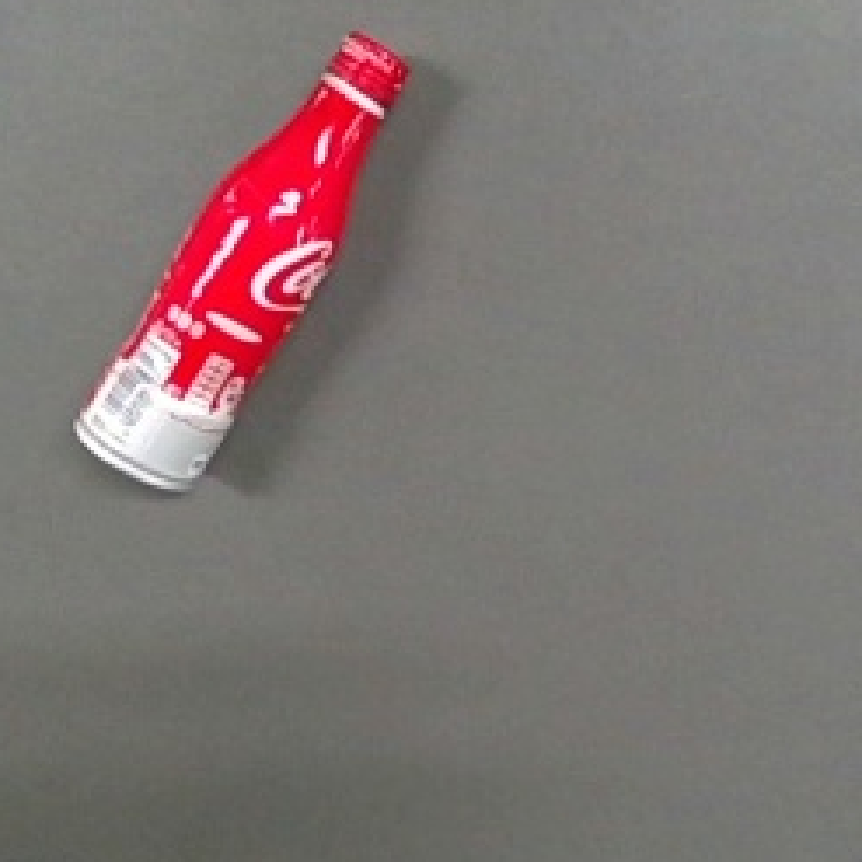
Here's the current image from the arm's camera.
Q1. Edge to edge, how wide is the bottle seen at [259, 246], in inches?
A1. 1.9

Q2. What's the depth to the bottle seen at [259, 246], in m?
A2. 0.493

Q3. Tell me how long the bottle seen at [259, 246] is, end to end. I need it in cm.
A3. 18.5

